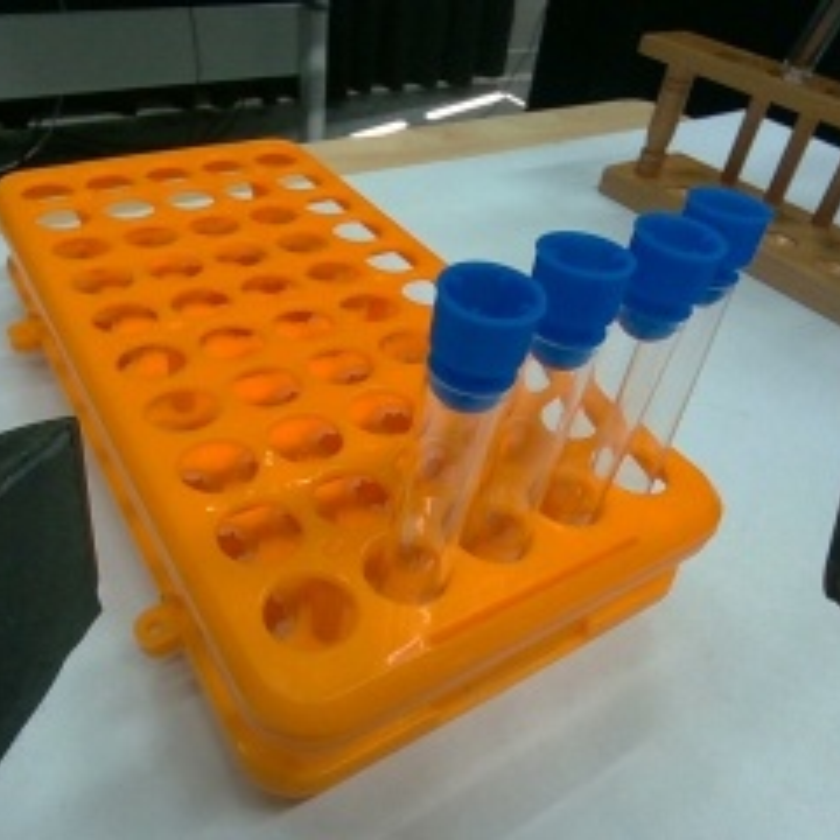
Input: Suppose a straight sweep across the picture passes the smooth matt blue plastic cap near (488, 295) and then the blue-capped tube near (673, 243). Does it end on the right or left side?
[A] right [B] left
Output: [A]
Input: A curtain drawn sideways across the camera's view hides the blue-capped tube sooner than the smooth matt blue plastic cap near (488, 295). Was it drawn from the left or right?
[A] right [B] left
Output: [A]
